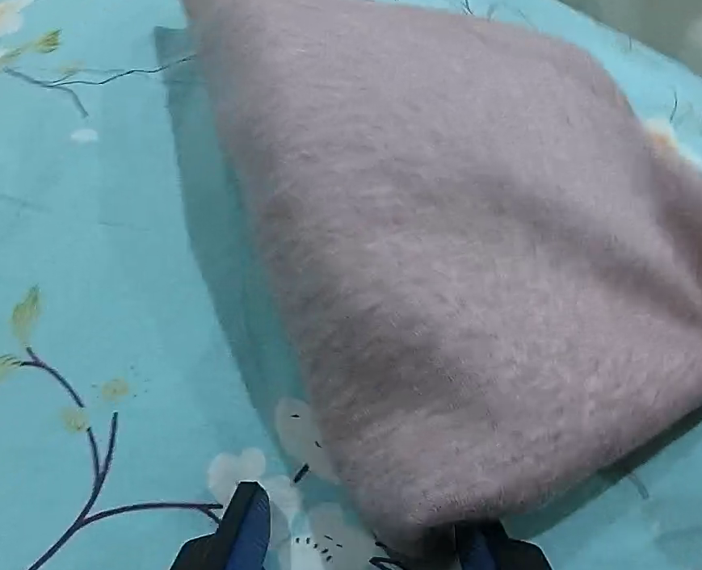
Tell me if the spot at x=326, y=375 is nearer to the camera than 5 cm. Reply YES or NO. NO
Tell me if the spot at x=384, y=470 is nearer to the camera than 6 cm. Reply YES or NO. NO
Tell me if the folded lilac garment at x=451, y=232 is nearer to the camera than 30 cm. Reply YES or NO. YES
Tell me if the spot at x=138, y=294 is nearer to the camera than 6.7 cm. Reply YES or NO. NO
